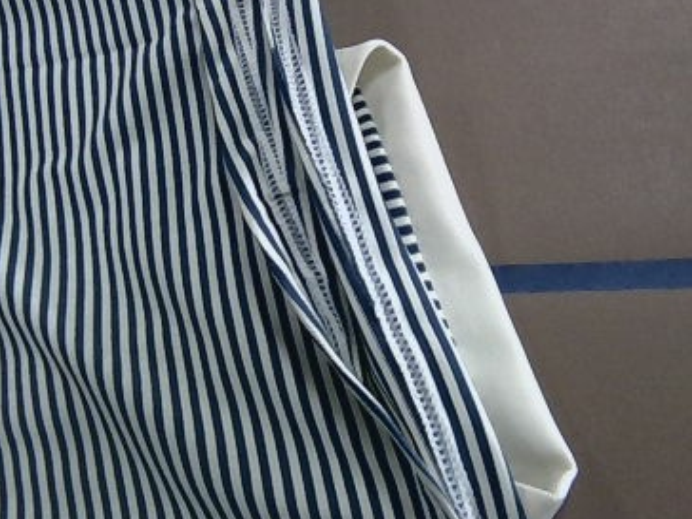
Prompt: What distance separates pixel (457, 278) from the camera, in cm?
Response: 29.1 cm

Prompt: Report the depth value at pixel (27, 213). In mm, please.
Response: 332 mm

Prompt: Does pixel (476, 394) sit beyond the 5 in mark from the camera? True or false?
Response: True

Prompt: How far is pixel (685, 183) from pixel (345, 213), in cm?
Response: 11.2 cm

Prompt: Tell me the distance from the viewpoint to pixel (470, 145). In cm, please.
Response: 31.5 cm

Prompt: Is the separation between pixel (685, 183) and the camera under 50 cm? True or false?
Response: True

